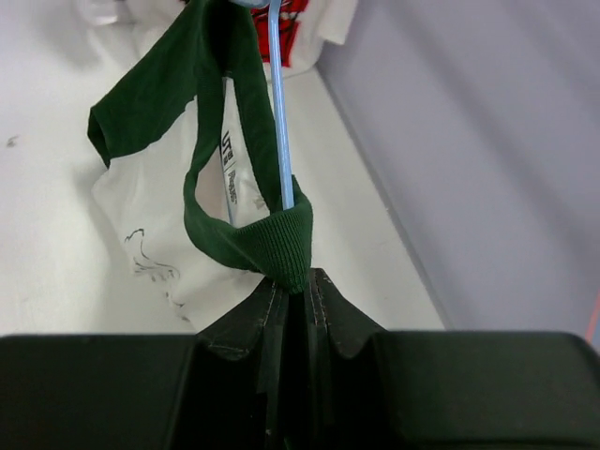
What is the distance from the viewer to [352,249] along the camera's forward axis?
2.103ft

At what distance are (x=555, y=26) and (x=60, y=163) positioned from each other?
26.33 inches

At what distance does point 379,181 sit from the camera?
0.746m

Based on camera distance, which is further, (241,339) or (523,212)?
(523,212)

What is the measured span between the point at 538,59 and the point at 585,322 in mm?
354

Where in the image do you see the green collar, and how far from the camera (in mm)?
(272,239), 125 mm

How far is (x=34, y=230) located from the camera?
1.489ft

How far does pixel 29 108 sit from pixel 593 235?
2.551ft

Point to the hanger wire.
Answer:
(278, 112)

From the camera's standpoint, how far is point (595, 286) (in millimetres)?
471

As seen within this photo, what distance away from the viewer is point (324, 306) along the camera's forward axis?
0.322ft

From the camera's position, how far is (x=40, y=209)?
467 mm

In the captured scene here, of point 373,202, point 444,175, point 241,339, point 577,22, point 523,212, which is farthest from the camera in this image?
point 373,202

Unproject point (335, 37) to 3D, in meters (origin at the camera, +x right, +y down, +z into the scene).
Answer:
(0.075, -0.360, 0.712)

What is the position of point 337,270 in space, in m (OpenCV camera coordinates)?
(0.066, 0.077, 0.609)

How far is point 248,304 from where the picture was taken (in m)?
0.100

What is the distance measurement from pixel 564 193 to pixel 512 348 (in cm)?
56.2

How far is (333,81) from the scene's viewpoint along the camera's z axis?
2.679 feet
